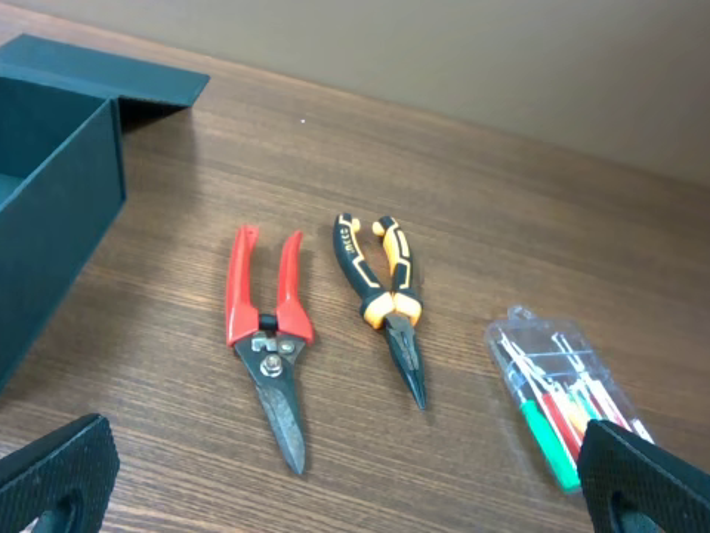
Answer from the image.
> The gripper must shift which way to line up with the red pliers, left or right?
left
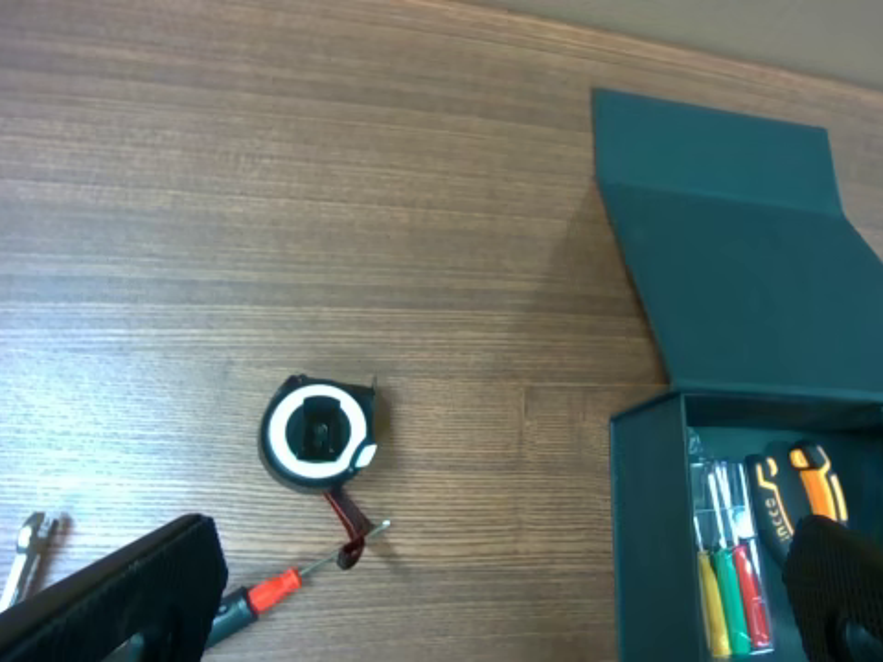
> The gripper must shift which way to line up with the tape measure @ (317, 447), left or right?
left
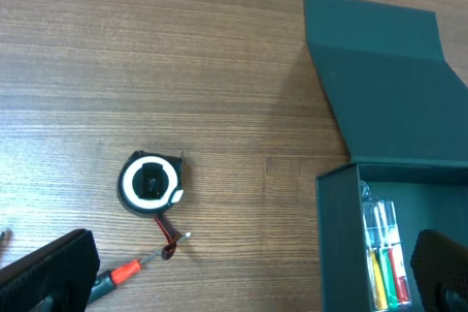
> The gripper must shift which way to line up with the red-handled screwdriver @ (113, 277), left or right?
left
